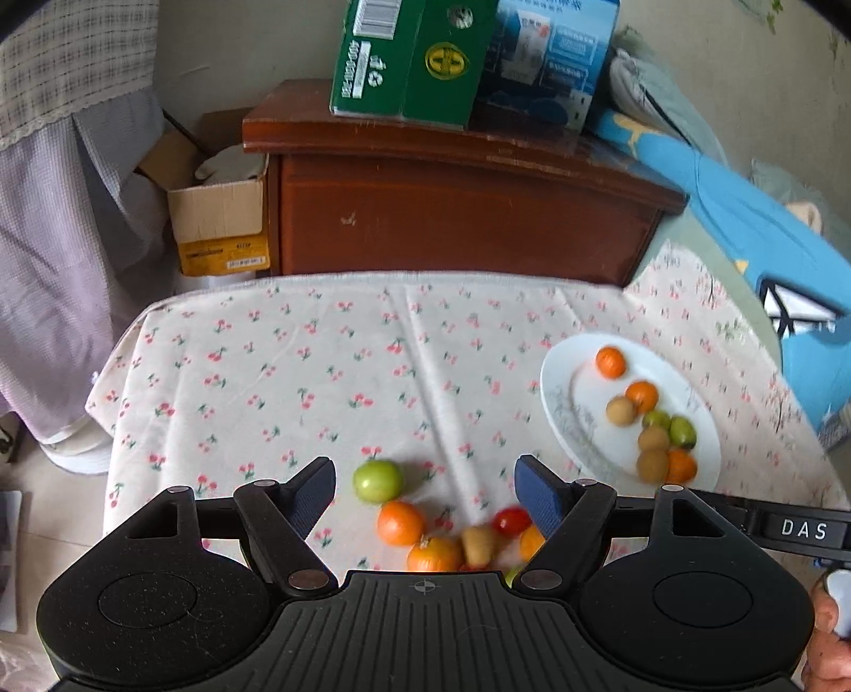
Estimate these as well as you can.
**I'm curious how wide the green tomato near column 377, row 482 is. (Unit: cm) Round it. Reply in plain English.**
The green tomato near column 377, row 482 is approximately 3 cm in width.

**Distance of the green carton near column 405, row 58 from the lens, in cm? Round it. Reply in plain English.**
Measured from the camera, the green carton near column 405, row 58 is 24 cm away.

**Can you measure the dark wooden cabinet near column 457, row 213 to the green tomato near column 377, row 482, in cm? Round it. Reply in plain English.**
distance from the dark wooden cabinet near column 457, row 213 to the green tomato near column 377, row 482 is roughly 26 cm

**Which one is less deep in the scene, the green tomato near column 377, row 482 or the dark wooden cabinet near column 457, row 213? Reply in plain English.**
Looking at the green tomato near column 377, row 482 and the dark wooden cabinet near column 457, row 213, the camera sits closer to the green tomato.

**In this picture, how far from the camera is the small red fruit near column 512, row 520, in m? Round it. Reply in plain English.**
From where the picture was taken, the small red fruit near column 512, row 520 is about 0.23 m away.

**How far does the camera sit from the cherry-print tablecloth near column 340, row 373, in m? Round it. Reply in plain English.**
The cherry-print tablecloth near column 340, row 373 lies at roughly 0.31 m from the camera.

